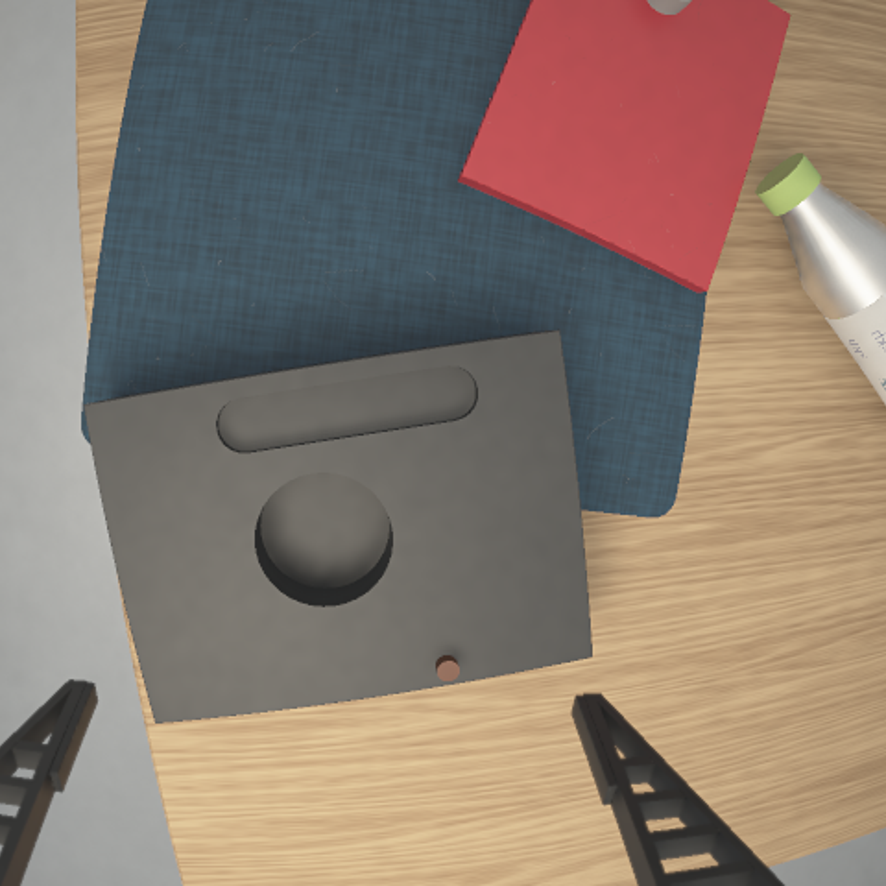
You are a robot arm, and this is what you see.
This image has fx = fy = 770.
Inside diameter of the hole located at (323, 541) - 5 cm
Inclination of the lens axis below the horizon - 80 deg
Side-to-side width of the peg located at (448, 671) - 1 cm
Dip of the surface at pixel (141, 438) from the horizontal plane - 0 deg
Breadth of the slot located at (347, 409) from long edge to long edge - 2 cm
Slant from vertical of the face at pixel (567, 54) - 90 deg
